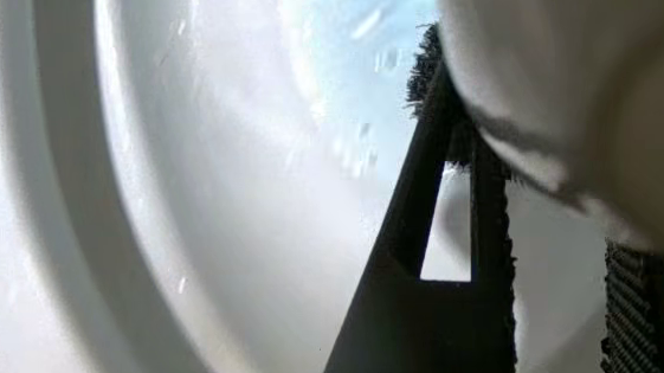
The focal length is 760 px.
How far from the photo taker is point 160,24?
1.259 ft

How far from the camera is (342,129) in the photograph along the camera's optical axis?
1.424 ft

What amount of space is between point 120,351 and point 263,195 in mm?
110

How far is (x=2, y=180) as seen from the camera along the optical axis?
318 mm

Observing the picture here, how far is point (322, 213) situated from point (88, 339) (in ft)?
0.45

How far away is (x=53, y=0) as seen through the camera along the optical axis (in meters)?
0.33

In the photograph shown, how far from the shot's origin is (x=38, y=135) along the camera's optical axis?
12.92 inches

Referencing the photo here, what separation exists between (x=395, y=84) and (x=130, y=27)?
0.473ft

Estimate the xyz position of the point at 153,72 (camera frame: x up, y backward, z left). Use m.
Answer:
(0.056, -0.383, 0.085)

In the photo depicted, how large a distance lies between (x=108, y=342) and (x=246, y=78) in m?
0.15

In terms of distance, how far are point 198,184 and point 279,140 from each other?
5.3 centimetres

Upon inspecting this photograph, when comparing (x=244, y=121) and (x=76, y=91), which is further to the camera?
(x=244, y=121)

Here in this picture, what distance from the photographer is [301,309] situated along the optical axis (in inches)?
16.09

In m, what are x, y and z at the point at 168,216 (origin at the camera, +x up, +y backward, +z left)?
(-0.013, -0.387, 0.077)

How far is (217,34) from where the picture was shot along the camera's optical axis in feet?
1.34

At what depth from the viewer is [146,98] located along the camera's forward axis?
0.38 metres

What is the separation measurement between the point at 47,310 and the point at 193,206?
8.9 cm

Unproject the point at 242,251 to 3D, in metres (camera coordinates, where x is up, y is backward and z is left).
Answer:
(-0.032, -0.405, 0.044)

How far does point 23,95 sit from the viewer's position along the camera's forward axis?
0.32 m

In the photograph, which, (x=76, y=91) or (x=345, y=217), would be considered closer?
(x=76, y=91)
